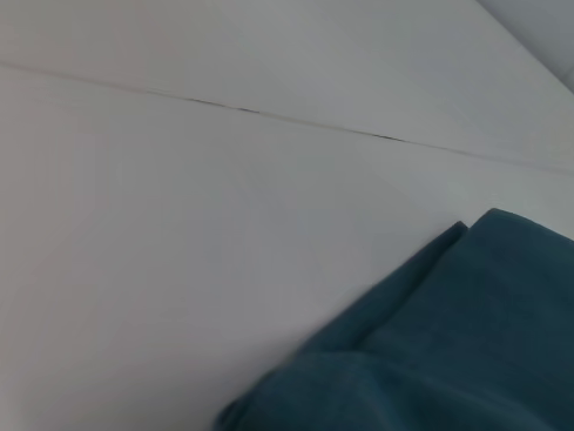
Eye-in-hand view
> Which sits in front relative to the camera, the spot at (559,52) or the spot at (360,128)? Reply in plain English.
Of the two, the spot at (559,52) and the spot at (360,128), the one nearest the camera is the spot at (360,128).
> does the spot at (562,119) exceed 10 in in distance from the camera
yes
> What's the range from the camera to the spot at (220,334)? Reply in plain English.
The camera sees the spot at (220,334) at a depth of 9.9 in.
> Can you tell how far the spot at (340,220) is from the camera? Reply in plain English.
From the lens, the spot at (340,220) is about 13.9 in away.
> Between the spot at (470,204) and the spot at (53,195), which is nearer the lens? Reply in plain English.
Depth-wise, of the spot at (53,195) and the spot at (470,204), the nearer is the spot at (53,195).
